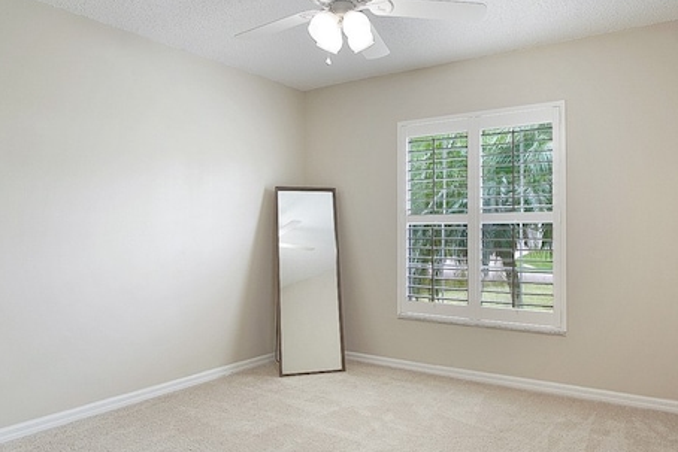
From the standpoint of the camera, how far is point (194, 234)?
398 cm

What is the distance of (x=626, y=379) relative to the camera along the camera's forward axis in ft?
10.3

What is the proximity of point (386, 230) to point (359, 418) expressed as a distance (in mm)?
1687

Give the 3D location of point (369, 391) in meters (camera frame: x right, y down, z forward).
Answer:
(0.22, 1.16, 3.60)

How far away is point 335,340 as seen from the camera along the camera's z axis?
4.30 m

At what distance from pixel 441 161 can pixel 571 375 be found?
183 centimetres

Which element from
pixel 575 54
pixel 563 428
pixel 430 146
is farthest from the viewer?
pixel 430 146

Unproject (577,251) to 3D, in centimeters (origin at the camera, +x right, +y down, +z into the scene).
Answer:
(162, 17, 333)

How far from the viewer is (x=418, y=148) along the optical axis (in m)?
4.14

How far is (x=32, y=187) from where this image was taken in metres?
3.09

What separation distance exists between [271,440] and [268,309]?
70.9 inches

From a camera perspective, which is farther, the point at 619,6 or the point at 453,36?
the point at 453,36

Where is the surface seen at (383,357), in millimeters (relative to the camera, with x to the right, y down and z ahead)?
(382, 1110, 4317)

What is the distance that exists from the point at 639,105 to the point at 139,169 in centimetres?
334

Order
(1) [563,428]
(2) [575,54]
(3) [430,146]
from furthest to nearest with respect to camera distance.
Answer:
(3) [430,146], (2) [575,54], (1) [563,428]

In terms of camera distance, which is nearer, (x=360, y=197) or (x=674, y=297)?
(x=674, y=297)

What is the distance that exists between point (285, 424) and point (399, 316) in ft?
4.83

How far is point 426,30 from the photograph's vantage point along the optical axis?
10.8 ft

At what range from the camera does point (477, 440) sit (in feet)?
8.85

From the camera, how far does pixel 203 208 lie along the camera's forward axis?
4049 millimetres

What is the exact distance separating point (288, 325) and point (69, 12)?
2.63 m

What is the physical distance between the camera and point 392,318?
4273 mm
